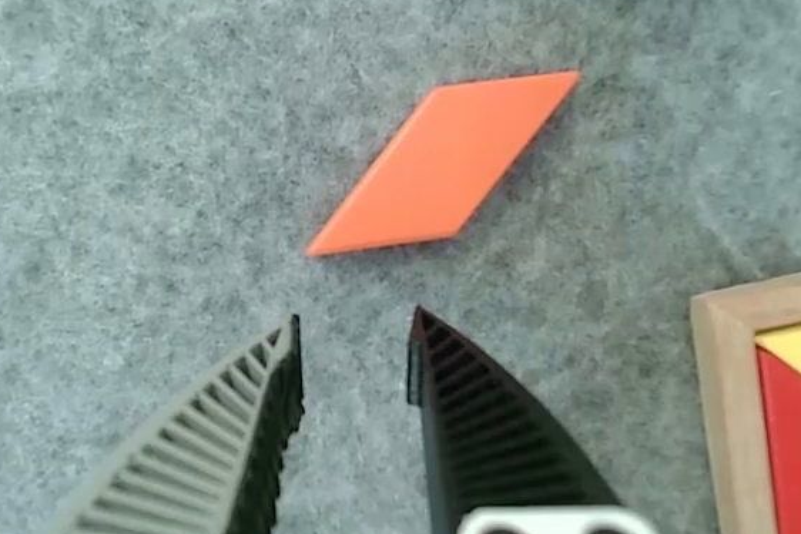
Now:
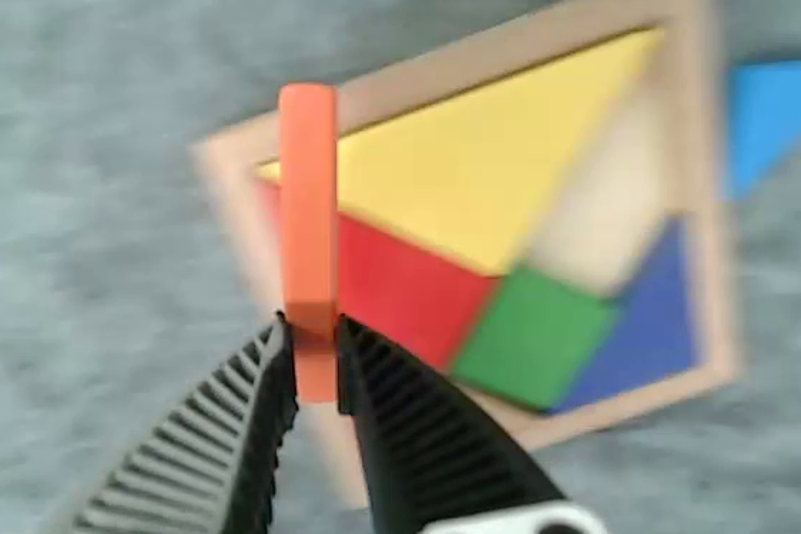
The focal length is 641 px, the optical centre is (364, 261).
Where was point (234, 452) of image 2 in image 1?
on the gripper
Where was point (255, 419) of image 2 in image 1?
on the gripper
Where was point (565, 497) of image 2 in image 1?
on the gripper
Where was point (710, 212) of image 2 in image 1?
out of view
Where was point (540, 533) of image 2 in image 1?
on the gripper
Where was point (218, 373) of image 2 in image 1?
on the gripper
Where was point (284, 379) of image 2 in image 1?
on the gripper
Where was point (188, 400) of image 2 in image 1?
on the gripper
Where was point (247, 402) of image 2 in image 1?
on the gripper
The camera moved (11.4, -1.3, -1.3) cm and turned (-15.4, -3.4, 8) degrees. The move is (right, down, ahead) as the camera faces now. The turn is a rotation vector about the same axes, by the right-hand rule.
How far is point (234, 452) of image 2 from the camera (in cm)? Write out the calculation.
Match in image 1: it moves with the camera, so can't triangulate
Estimated depth ≈ 9.3 cm
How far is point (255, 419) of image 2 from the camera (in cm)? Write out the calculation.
Match in image 1: it moves with the camera, so can't triangulate
Estimated depth ≈ 10.2 cm
